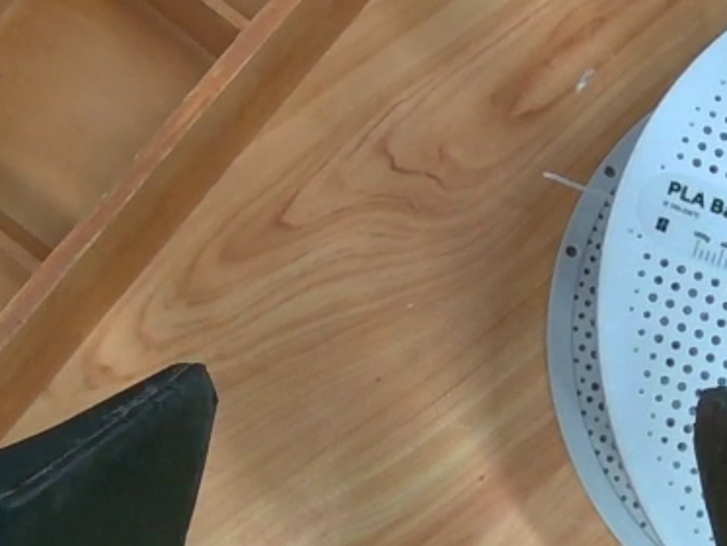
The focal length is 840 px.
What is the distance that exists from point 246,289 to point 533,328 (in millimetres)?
92

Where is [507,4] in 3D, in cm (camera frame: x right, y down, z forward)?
(5.0, -9.1, 28.4)

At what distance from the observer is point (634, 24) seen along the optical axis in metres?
0.282

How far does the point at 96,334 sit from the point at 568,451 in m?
0.152

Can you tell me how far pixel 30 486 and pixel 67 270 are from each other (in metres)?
0.140

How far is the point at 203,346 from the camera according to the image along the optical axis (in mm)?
270

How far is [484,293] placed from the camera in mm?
271

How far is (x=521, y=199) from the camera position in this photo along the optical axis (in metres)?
0.275

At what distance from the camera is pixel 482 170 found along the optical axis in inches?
10.87

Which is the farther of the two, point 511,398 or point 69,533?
point 511,398

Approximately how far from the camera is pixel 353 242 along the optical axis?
10.78 inches

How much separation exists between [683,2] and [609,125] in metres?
0.053

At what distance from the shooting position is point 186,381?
142 millimetres

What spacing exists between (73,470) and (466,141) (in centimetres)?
20.1

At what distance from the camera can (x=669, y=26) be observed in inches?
11.10

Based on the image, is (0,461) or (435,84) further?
(435,84)

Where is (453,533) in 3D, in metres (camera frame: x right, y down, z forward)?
(0.029, 0.081, 0.260)

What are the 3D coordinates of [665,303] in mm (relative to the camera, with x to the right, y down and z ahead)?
(76, 8, 203)

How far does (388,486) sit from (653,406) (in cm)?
9.6

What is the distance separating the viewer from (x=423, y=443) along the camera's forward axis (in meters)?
0.264
